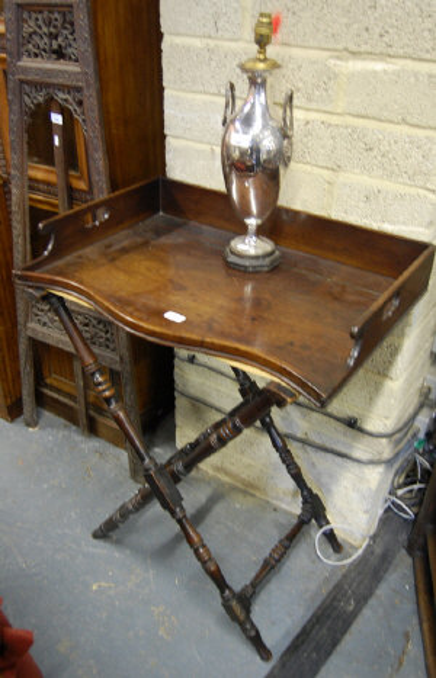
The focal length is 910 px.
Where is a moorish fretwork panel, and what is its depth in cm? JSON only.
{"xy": [83, 321], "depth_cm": 241.9}
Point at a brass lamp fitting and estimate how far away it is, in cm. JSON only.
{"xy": [262, 45], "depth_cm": 175.8}
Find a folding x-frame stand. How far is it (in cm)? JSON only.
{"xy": [188, 462], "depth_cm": 191.7}
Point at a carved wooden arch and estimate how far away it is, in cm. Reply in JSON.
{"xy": [53, 93], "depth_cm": 219.8}
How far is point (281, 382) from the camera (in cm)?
160.6
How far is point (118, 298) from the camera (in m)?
1.774
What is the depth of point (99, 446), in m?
2.626
